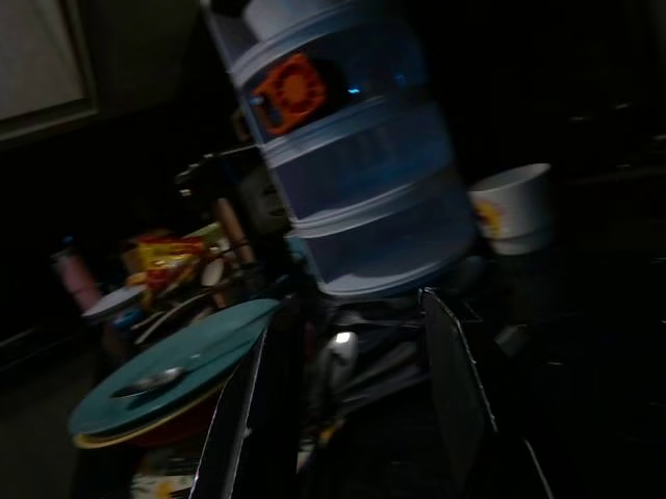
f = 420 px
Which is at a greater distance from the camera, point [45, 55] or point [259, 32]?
point [45, 55]

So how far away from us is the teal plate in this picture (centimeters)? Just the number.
40.0

